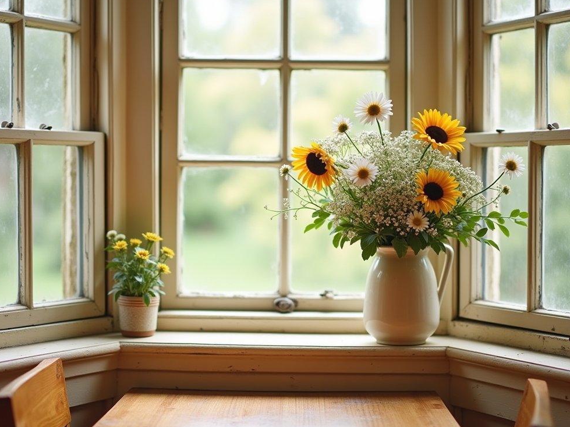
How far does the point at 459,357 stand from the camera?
6.84 ft

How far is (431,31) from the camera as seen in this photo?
2346 millimetres

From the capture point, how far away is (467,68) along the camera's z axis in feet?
7.56

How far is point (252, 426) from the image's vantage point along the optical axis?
174 cm

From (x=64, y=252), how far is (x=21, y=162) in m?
0.32

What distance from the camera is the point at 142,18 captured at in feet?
7.55

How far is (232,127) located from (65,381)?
98 cm

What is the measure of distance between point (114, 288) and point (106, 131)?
498 millimetres

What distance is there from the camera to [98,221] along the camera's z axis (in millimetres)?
2246

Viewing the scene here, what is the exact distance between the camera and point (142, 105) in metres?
2.30

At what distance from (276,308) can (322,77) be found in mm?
783

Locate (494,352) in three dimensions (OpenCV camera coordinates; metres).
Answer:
(0.59, 0.39, 2.05)

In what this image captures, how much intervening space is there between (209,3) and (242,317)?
105 cm

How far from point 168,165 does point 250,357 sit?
0.70m

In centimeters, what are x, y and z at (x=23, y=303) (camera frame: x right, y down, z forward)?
(-77, 27, 209)

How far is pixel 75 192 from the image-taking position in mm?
2242

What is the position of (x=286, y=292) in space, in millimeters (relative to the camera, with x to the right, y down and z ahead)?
(3, 264, 2401)

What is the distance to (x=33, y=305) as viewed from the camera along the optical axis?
2.10m
